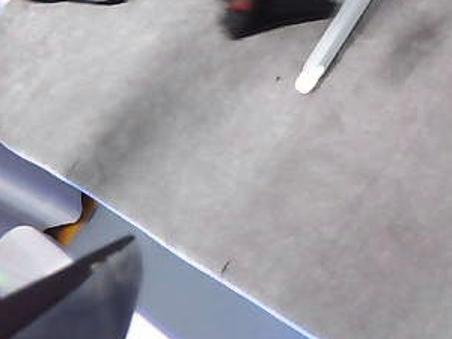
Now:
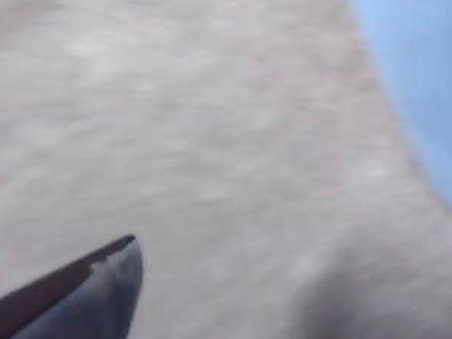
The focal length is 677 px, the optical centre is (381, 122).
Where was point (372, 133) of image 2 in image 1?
out of view
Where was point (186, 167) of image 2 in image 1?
out of view
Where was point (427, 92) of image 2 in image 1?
out of view
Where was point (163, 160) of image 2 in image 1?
out of view
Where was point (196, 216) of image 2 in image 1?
out of view
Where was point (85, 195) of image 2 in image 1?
out of view
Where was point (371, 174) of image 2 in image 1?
out of view
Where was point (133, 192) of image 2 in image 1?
out of view
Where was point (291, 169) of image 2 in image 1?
out of view
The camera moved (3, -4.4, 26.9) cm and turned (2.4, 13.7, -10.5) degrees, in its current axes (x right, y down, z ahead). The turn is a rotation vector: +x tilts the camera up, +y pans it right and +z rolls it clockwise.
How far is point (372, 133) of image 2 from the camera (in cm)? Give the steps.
In image 1: out of view, so can't triangulate
Depth by eye ≈ 20.4 cm
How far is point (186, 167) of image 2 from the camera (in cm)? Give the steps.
In image 1: out of view, so can't triangulate
Depth by eye ≈ 20.6 cm
